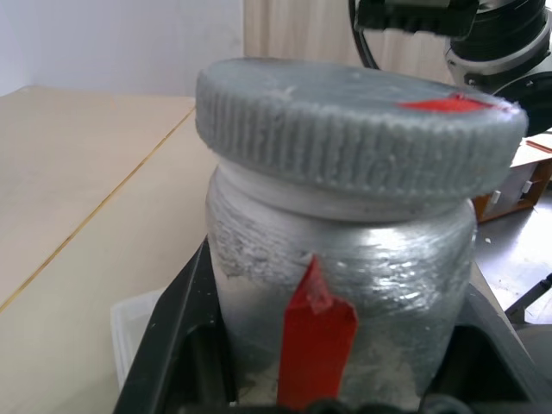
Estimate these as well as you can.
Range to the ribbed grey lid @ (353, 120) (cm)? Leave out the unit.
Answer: 4.9
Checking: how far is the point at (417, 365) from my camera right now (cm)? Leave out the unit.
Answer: 6.0
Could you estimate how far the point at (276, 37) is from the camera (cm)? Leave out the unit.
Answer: 95.2
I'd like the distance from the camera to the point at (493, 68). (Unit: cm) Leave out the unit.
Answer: 22.5
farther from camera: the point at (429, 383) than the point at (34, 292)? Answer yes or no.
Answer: No.
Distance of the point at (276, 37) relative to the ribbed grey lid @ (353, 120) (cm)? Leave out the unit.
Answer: 101.8
